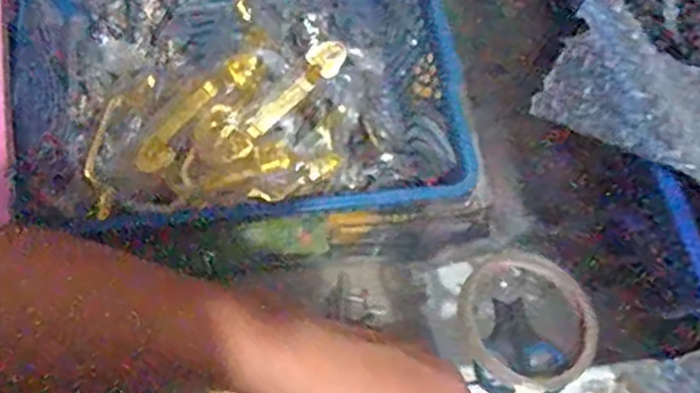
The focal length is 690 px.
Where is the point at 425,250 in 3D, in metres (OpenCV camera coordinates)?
(0.069, 0.050, 0.679)

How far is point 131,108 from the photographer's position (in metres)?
0.456

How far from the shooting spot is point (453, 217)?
66.9 cm

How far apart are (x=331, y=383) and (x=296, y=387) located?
15 millimetres

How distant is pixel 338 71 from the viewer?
0.475 metres

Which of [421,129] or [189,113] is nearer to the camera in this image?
[189,113]

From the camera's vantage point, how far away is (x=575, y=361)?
18.83 inches

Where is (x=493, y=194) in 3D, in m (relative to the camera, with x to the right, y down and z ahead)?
(0.129, -0.003, 0.659)

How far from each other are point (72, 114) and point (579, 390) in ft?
1.287

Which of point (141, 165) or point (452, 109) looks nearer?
point (141, 165)

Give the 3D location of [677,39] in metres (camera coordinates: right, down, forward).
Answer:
(0.229, -0.112, 0.521)

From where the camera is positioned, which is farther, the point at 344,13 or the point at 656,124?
the point at 344,13

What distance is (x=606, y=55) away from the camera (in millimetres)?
466

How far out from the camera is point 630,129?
44.2 centimetres

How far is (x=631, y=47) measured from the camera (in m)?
0.468

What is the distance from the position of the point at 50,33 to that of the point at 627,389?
1.510 feet

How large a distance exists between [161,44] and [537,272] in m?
0.313

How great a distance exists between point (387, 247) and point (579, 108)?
0.261 meters

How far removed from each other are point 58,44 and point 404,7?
0.839ft

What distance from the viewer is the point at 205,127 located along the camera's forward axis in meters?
0.469

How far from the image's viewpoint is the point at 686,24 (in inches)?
20.71
